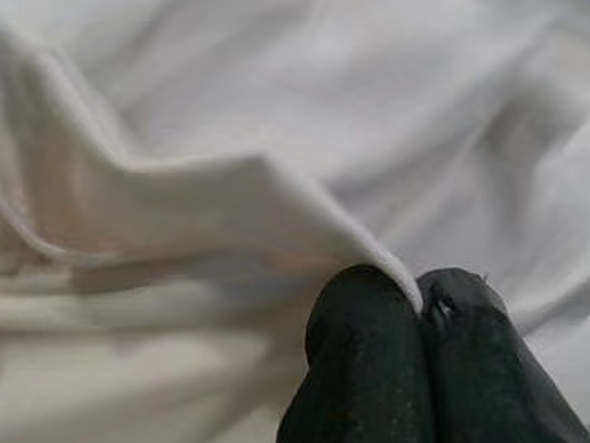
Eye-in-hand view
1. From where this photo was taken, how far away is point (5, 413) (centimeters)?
Point (5, 413) sits about 10.2 cm away.
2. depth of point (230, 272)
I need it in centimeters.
That's 10.4 cm.
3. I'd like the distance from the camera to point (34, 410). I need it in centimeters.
That's 10.2 cm.
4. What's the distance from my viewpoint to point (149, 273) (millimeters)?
Somewhere near 107 mm.
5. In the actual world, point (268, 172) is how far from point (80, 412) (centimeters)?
Close to 4.9 cm.
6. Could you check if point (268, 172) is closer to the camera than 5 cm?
Nope.
